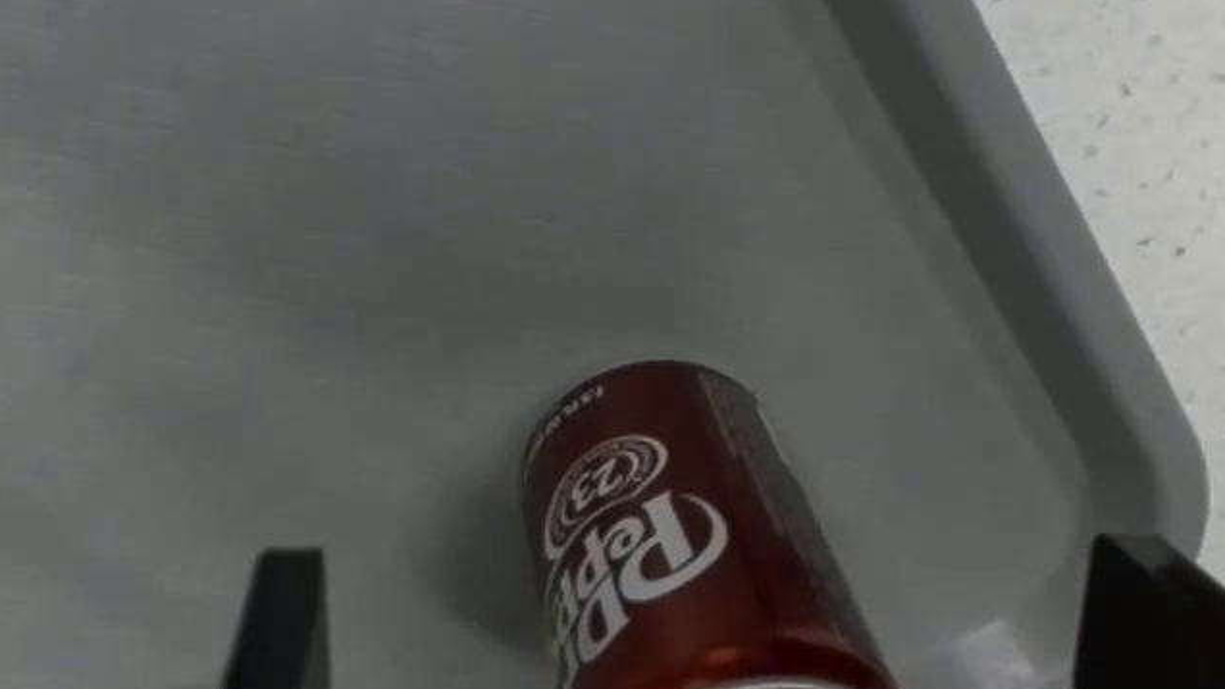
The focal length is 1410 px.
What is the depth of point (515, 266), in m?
0.289
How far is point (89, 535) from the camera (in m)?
0.320
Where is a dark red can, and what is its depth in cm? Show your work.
Location: (717, 593)
Opposite edges: (552, 658), (856, 608)
Span in pixels = sqrt((856 - 552)**2 + (658 - 608)**2) = 308 px
Real span ~ 5.3 cm
Depth = focal length * real span / span in pixels = 1410 * 5.3 / 308 = 24.3 cm
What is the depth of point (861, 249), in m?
0.290
